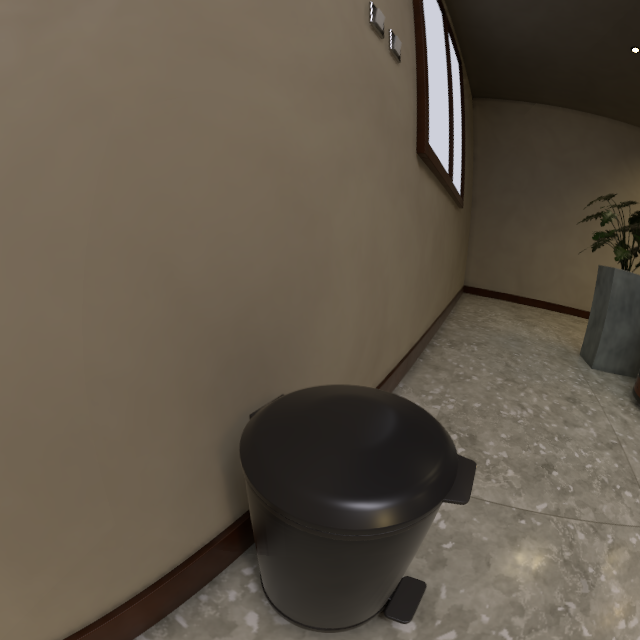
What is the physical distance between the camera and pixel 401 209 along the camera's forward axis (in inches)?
34.05

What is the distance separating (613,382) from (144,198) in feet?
7.05

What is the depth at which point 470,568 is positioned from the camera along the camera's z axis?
1.343ft

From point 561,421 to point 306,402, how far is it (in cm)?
114.5

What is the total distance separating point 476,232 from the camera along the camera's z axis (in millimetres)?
3374

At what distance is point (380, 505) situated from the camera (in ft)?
0.71

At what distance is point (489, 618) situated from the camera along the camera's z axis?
0.943ft

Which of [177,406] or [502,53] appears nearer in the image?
[177,406]

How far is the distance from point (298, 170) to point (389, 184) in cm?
41.7

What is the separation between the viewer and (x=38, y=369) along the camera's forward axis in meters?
0.17

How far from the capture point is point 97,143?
0.18m

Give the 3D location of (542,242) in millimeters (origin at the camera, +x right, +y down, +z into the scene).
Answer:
(2735, -952, 2936)

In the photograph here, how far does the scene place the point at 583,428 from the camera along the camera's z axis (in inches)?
31.97

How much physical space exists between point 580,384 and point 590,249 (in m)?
2.69

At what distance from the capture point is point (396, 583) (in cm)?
29.7

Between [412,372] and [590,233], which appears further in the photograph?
[590,233]

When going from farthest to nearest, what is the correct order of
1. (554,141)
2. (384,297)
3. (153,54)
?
(554,141), (384,297), (153,54)

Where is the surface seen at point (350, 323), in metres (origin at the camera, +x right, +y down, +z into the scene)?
(0.070, 0.008, 0.690)

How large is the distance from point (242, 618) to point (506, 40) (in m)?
3.77

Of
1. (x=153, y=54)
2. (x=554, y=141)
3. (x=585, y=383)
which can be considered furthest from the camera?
(x=554, y=141)

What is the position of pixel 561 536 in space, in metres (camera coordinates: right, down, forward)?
(0.572, 0.513, 0.419)

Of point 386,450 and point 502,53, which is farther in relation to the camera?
point 502,53

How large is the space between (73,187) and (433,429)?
428mm
